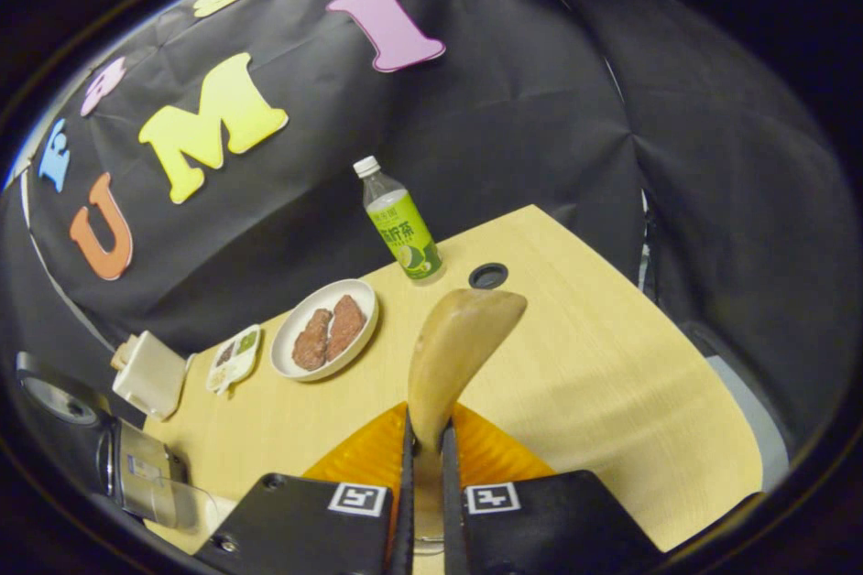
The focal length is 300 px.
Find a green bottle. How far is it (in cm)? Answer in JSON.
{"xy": [398, 222], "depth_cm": 37.3}
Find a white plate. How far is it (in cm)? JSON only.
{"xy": [324, 330], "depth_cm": 43.8}
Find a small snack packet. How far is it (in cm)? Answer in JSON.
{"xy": [233, 358], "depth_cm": 49.2}
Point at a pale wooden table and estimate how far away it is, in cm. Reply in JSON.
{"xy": [606, 385], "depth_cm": 20.7}
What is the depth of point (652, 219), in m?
0.623
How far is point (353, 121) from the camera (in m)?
0.505
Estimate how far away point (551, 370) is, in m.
0.246
